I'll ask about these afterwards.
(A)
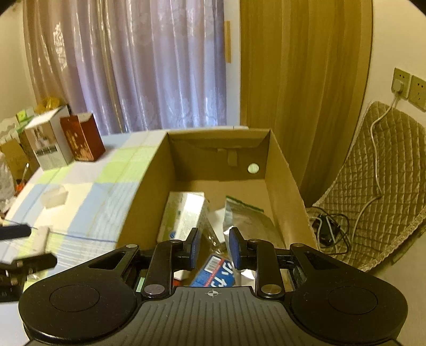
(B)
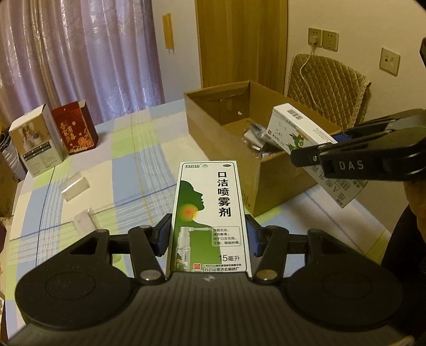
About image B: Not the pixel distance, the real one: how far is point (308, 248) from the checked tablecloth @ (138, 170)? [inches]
17.3 inches
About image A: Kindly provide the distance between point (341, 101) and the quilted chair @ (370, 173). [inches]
11.2 inches
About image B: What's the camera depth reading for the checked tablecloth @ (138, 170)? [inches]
18.2 inches
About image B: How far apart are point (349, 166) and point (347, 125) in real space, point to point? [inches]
28.8 inches
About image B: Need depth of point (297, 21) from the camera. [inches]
27.4 inches
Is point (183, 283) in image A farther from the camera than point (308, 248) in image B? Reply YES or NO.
YES
